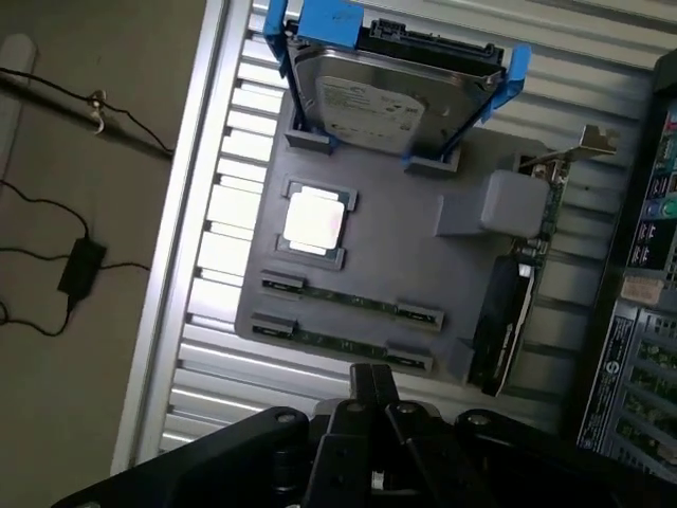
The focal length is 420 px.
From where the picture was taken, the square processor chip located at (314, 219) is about 32.2 centimeters away.
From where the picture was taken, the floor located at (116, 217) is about 119.8 centimeters away.
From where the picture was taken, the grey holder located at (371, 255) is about 33.5 centimeters away.
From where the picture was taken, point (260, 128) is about 34.2 centimeters away.
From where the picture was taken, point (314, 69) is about 20.4 centimeters away.
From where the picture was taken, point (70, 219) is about 120.6 centimeters away.
